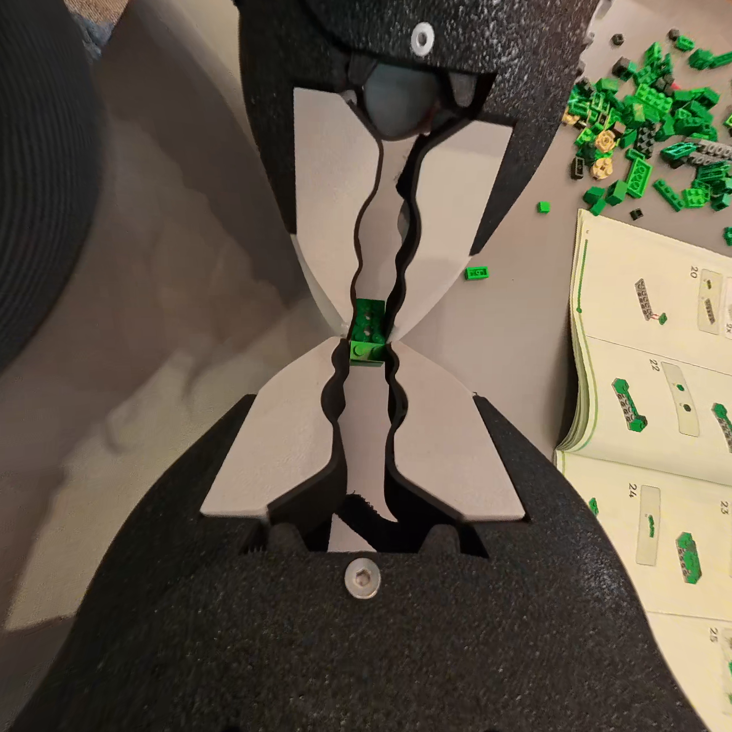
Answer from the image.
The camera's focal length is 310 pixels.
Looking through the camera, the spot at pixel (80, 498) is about seventeen centimetres away.
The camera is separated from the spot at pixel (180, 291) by nineteen centimetres.
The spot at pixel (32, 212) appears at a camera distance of fifteen centimetres.
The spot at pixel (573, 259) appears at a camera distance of twenty-four centimetres.
